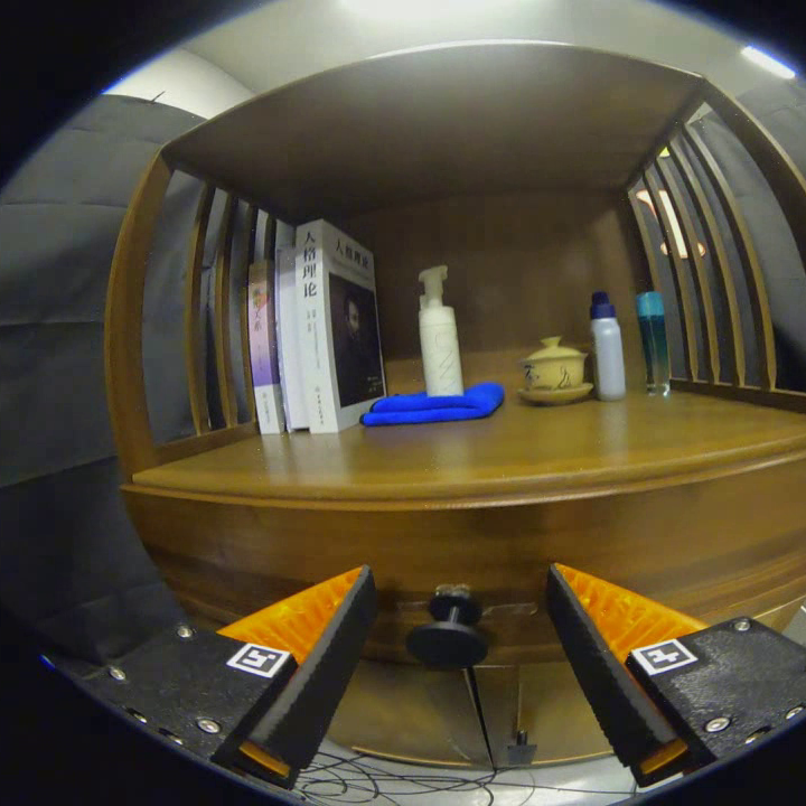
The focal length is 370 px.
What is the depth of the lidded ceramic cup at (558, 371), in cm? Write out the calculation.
Real size ≈ 6.9 cm
Edge pixels: (523, 371), (586, 371)
Apparent size = 586 - 523 = 63 px
Distance from the camera = focal length * real size / apparent size = 370 * 6.9 / 63 = 40.5 cm
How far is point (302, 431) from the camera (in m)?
0.379
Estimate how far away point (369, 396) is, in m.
0.441
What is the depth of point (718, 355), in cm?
31.7
